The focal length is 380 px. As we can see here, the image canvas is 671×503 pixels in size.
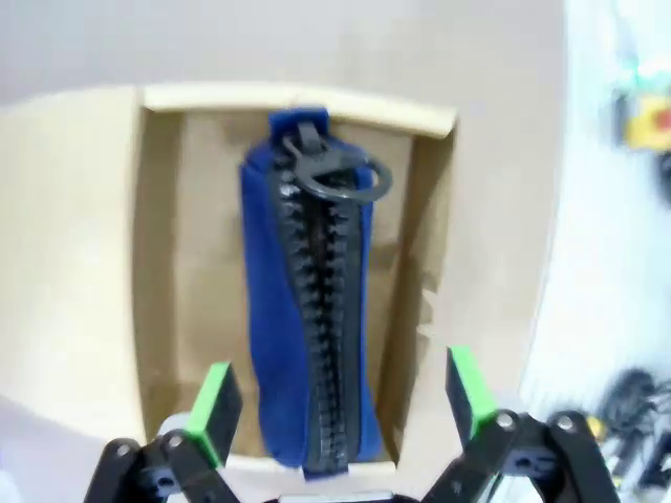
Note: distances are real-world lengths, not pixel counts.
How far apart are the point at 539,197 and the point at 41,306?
41.4 cm

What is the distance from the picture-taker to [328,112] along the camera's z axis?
196 millimetres

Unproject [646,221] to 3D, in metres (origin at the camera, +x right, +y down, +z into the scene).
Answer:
(0.503, -0.058, 0.471)

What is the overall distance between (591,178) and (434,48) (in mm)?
339

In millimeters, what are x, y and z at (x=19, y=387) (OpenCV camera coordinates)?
(-261, 107, 220)

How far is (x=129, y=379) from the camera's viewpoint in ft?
0.710

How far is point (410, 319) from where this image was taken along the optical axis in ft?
0.856

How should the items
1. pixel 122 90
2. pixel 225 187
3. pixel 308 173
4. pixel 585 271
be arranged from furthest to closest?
pixel 585 271 → pixel 225 187 → pixel 122 90 → pixel 308 173

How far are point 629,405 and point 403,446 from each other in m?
0.573

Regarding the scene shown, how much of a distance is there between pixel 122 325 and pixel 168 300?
0.064 m

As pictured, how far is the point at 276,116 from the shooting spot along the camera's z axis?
187 mm

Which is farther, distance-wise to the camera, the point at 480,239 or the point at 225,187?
the point at 480,239

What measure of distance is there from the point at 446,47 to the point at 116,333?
0.328 m

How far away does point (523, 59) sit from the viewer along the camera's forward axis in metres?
0.282

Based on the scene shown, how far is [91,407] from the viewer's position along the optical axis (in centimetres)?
22.0

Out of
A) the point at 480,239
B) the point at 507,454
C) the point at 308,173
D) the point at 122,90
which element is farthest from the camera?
the point at 480,239

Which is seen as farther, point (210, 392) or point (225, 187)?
point (225, 187)

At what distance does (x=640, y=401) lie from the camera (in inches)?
19.90

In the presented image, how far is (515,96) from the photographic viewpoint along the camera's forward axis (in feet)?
0.947

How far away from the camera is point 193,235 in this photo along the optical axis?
28.7 centimetres

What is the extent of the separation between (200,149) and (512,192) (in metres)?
0.262

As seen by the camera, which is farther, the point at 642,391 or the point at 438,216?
the point at 642,391

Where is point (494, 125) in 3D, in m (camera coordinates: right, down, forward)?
(0.134, -0.113, 0.292)
